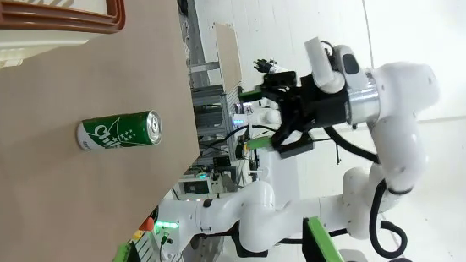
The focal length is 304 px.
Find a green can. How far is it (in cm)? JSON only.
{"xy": [119, 131], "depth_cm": 44.4}
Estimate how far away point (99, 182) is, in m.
0.52
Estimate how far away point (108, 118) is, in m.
0.46
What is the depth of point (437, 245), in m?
2.89
